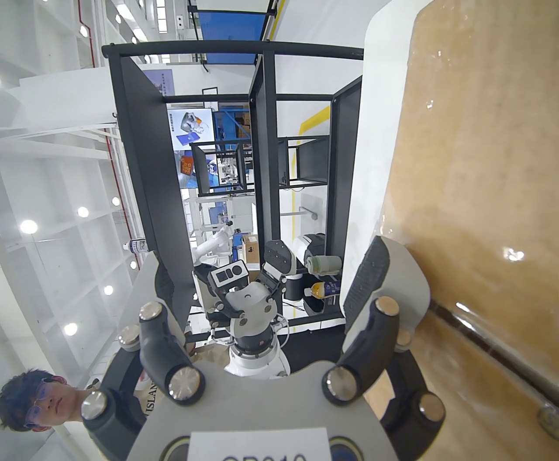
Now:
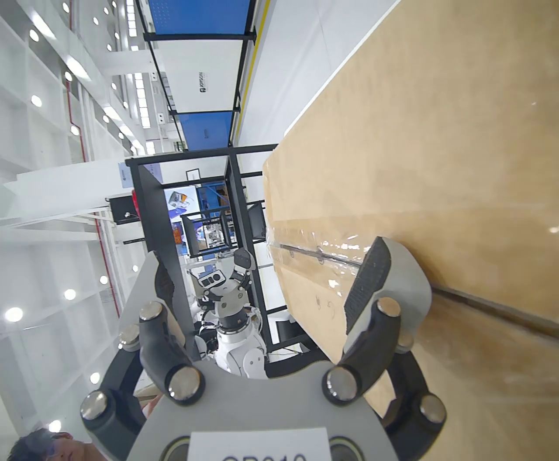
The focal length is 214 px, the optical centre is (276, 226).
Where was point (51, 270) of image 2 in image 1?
[63, 185]
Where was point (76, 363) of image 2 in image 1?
[91, 274]
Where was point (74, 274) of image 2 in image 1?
[87, 191]
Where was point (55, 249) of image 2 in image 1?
[66, 164]
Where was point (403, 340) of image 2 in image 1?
on the gripper
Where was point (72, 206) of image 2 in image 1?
[80, 119]
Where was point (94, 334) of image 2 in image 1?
[108, 250]
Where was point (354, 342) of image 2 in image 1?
on the gripper
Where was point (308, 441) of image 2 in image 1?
on the gripper
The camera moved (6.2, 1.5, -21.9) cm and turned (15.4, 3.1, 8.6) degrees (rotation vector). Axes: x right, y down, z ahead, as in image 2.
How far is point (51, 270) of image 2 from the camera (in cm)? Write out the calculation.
Same point in image 1: (63, 185)
Lens distortion: too large to triangulate
Depth: about 357.9 cm
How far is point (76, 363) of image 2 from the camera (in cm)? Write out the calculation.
Same point in image 1: (91, 274)
Lens distortion: too large to triangulate
Depth: about 357.3 cm
